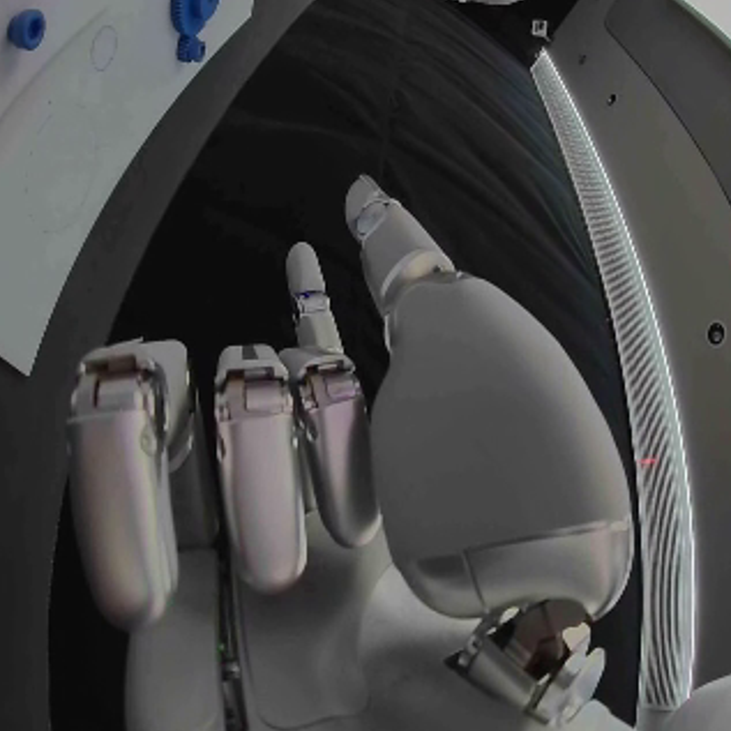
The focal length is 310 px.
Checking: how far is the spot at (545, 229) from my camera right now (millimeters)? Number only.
1157
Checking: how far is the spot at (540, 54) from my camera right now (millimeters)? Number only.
2011
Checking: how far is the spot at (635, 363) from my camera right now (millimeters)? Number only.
1052
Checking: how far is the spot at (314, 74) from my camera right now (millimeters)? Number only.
780
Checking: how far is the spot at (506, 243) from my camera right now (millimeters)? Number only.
970
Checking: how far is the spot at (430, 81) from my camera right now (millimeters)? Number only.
1106
